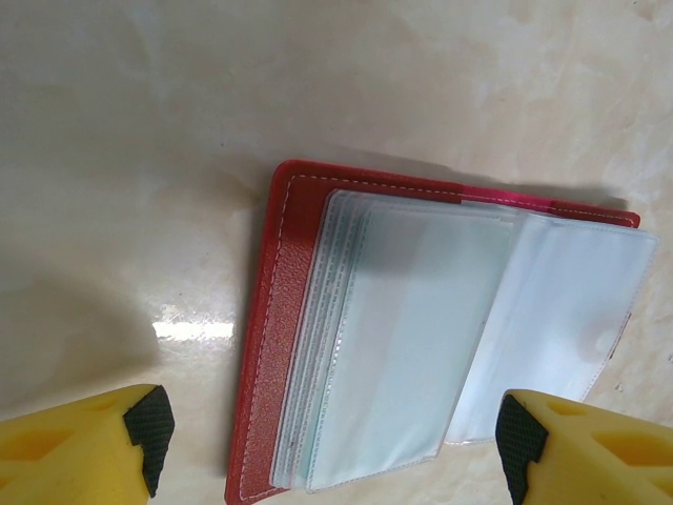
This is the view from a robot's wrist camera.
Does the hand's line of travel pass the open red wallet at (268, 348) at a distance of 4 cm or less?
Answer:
yes
